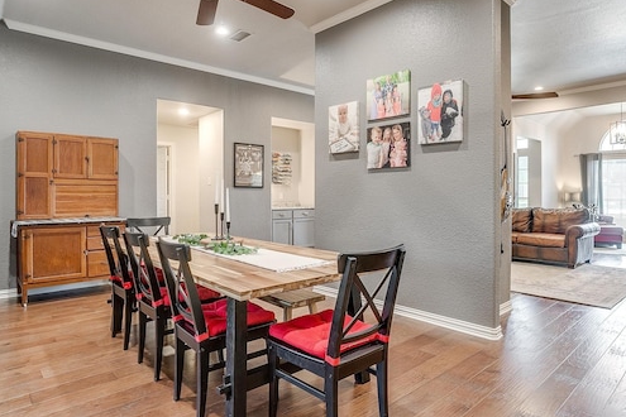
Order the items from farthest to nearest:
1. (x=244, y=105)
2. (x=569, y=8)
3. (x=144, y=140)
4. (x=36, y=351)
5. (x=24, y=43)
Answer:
(x=244, y=105), (x=144, y=140), (x=24, y=43), (x=569, y=8), (x=36, y=351)

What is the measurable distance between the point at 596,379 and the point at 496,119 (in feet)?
5.97

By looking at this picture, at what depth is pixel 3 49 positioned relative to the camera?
14.1ft

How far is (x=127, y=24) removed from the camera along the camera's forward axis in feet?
14.2

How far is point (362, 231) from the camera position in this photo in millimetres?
3895

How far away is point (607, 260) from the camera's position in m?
6.36

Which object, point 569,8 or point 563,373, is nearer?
point 563,373

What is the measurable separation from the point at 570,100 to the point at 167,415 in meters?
7.81

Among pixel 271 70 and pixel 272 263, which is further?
pixel 271 70

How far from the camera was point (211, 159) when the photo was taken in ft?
20.9

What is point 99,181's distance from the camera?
4.65m

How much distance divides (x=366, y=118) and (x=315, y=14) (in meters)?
1.22

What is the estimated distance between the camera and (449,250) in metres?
3.18

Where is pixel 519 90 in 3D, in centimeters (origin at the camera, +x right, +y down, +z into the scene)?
(379, -217, 702)

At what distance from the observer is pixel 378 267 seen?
162 centimetres

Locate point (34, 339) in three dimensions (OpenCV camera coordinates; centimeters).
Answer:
(-210, 99, 313)

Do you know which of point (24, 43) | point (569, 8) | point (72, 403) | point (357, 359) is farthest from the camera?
point (24, 43)

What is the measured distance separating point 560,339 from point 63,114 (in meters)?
5.45

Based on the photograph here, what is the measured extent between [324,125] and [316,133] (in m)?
0.15

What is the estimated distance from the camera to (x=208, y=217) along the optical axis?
662 cm

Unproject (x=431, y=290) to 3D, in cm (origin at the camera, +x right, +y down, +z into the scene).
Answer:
(102, 70, 333)

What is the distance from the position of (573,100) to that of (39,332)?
8243 mm

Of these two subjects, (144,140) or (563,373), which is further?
(144,140)
